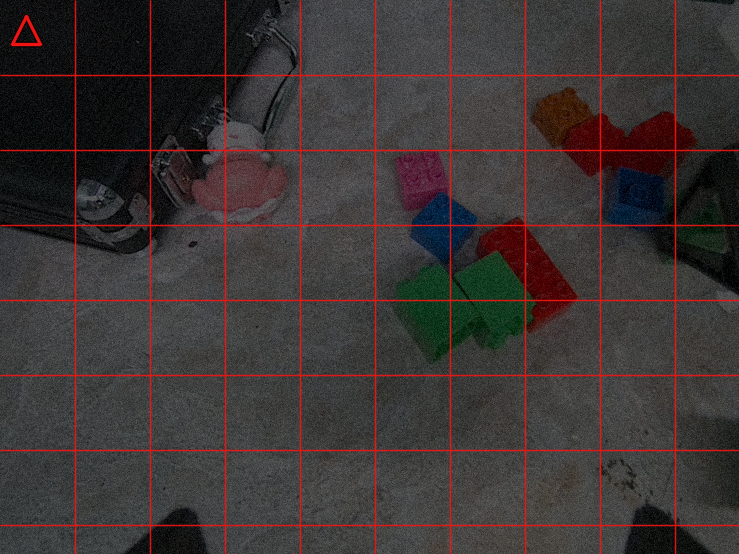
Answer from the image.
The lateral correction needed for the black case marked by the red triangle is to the left.
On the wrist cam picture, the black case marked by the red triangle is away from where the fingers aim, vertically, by 3 inches up.
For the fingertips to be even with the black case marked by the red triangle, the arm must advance 11 inches.
